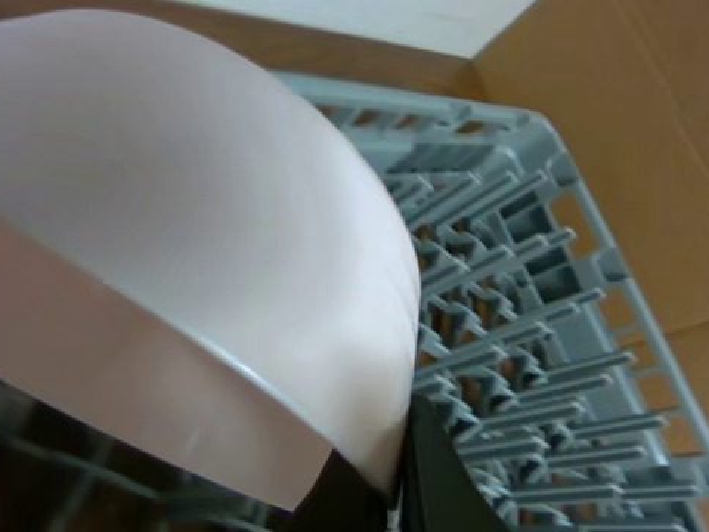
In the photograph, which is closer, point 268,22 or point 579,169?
point 268,22

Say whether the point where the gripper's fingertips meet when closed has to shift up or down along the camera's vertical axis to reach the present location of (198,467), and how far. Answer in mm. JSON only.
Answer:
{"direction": "down", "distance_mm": 20}

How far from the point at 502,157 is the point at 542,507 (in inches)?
11.69

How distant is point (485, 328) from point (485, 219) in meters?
0.118

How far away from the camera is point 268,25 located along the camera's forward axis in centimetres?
40.2

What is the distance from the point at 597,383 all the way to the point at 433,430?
0.964 feet

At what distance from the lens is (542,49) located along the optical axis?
551 millimetres

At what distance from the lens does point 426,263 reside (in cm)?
37.1

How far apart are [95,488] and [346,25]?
0.422 metres

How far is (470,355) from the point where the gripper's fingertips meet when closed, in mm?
257

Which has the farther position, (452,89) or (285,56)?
(452,89)

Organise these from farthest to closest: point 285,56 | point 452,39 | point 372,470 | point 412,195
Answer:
point 452,39
point 285,56
point 412,195
point 372,470

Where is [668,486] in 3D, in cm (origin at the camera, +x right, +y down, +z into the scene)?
(26.2, 18.4, 38.2)

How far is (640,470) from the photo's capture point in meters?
0.401

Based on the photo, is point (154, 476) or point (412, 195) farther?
point (412, 195)

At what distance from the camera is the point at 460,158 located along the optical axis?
1.397 ft

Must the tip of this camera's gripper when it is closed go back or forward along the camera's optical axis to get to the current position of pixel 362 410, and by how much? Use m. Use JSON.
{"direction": "back", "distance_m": 0.022}

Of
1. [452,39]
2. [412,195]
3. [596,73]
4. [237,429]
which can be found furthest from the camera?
[452,39]

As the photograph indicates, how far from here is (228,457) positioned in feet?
0.428

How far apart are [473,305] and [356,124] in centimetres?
17.4

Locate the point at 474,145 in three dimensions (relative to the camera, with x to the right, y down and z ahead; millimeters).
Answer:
(105, -105, 412)

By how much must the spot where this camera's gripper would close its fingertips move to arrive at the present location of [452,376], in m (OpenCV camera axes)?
(0.065, 0.044, 0.243)

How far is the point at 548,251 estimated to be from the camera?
438 millimetres

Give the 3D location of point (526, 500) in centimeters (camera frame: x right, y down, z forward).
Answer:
(12.1, 16.4, 32.7)

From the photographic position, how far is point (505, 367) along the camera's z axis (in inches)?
15.37

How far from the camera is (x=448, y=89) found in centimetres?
55.4

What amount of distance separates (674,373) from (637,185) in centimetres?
22.3
